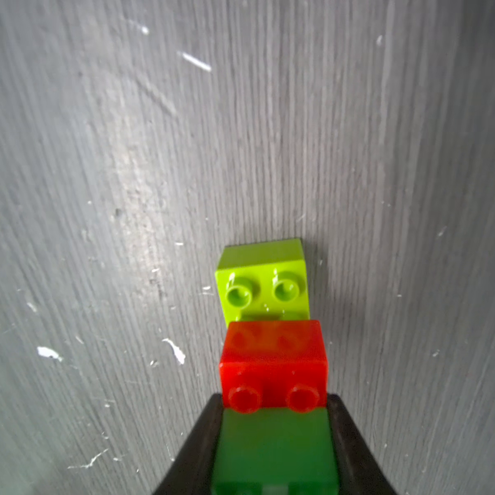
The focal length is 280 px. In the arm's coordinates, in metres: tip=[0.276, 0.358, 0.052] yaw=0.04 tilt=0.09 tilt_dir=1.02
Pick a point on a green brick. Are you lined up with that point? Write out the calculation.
Green brick: at (272, 446)
Going straight down, the gripper lands at: (281, 333)
Offset right in the image ≈ -0.005 m
Offset up in the image ≈ 0.011 m, after correcting for the viewing angle (in raw pixels, the point is below the landing spot)
Image right, in the arm's axes = (cos(yaw), sin(yaw)) = (cos(0.04), sin(0.04)) = (0.999, 0.040)
Image up, in the arm's axes = (-sin(yaw), cos(yaw)) = (-0.040, 0.999)
Move = offset right × image right + offset up × image up = -0.005 × (0.999, 0.040) + 0.011 × (-0.040, 0.999) = (-0.005, 0.011) m
Goal = tip + move = (0.276, 0.358) + (-0.005, 0.011) = (0.271, 0.369) m
Distance to move = √((-0.005)² + 0.011²) = 0.012 m
Lined up (within 0.02 m)? 0.012 < 0.02, so yes
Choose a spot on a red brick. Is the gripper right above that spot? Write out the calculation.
Red brick: at (272, 359)
Going straight down, the gripper lands at: (281, 333)
Offset right in the image ≈ -0.004 m
Offset up in the image ≈ 0.026 m, after correcting for the viewing angle (in raw pixels, the point is below the landing spot)
Image right, in the arm's axes = (cos(yaw), sin(yaw)) = (cos(0.04), sin(0.04)) = (0.999, 0.040)
Image up, in the arm's axes = (-sin(yaw), cos(yaw)) = (-0.040, 0.999)
Move = offset right × image right + offset up × image up = -0.004 × (0.999, 0.040) + 0.026 × (-0.040, 0.999) = (-0.005, 0.026) m
Goal = tip + move = (0.276, 0.358) + (-0.005, 0.026) = (0.271, 0.384) m
Distance to move = √((-0.005)² + 0.026²) = 0.026 m
Lined up (within 0.02 m)? 0.026 ≥ 0.02, so no
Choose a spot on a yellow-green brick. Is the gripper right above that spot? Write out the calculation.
Yellow-green brick: at (265, 283)
Going straight down, the gripper lands at: (281, 333)
Offset right in the image ≈ -0.007 m
Offset up in the image ≈ 0.036 m
Image right, in the arm's axes = (cos(yaw), sin(yaw)) = (cos(0.04), sin(0.04)) = (0.999, 0.040)
Image up, in the arm's axes = (-sin(yaw), cos(yaw)) = (-0.040, 0.999)
Move = offset right × image right + offset up × image up = -0.007 × (0.999, 0.040) + 0.036 × (-0.040, 0.999) = (-0.008, 0.036) m
Goal = tip + move = (0.276, 0.358) + (-0.008, 0.036) = (0.268, 0.394) m
Distance to move = √((-0.008)² + 0.036²) = 0.037 m
Lined up (within 0.02 m)? 0.037 ≥ 0.02, so no
